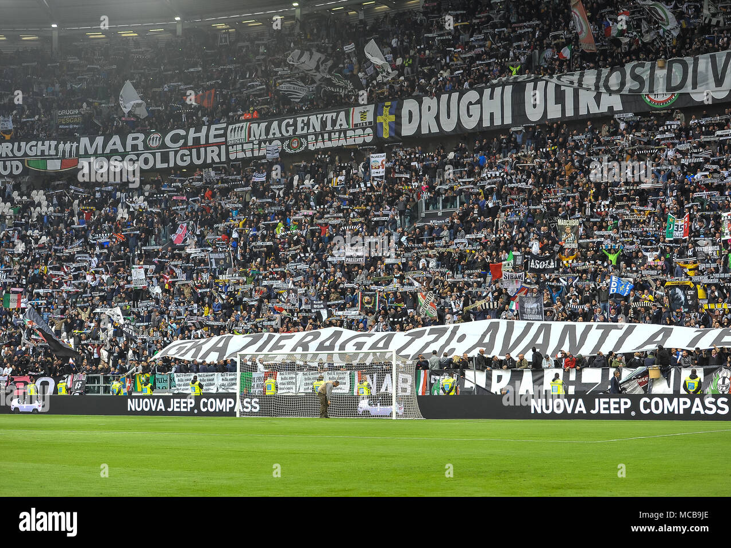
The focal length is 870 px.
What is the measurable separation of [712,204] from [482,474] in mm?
22799

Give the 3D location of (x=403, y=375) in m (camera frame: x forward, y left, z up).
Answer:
(26.74, -1.16, -3.11)

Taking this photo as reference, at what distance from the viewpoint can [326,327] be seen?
107 ft

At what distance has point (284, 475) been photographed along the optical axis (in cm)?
1016

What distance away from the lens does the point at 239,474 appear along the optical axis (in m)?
10.4

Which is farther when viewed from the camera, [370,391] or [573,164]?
[573,164]

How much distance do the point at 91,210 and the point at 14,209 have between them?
4485 mm

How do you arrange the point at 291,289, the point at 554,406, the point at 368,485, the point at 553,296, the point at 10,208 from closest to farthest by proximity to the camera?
the point at 368,485 < the point at 554,406 < the point at 553,296 < the point at 291,289 < the point at 10,208

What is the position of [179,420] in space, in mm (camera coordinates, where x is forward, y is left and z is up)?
(25583, 5481, -4315)

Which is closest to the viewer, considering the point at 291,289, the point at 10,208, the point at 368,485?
the point at 368,485

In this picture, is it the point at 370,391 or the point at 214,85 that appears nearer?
the point at 370,391

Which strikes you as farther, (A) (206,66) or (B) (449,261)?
(A) (206,66)

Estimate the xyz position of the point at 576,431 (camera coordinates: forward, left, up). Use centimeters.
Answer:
(1799, -436, -325)

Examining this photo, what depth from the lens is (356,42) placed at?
147 ft

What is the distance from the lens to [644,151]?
108ft

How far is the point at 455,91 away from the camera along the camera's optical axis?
39.0m

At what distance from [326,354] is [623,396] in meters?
10.4

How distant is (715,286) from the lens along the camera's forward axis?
27631 mm

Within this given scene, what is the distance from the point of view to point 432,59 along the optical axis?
41288mm

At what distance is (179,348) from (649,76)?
21.0 m

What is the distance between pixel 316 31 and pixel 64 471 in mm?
39040

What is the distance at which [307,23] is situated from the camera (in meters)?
47.7
